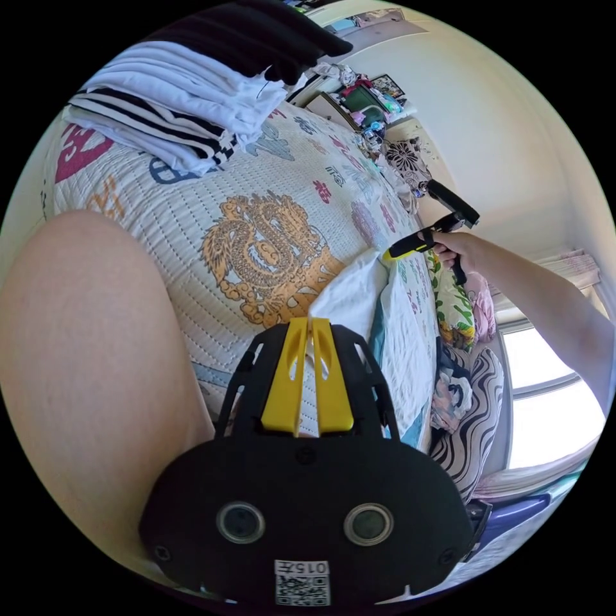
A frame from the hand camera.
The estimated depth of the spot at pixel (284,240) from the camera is eighteen centimetres.
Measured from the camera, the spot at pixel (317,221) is twenty-three centimetres away.
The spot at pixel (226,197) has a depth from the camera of fourteen centimetres.
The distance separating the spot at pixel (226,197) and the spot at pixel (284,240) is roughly seven centimetres.
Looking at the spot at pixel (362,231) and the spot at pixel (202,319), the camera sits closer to the spot at pixel (202,319).
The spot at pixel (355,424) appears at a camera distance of six centimetres.
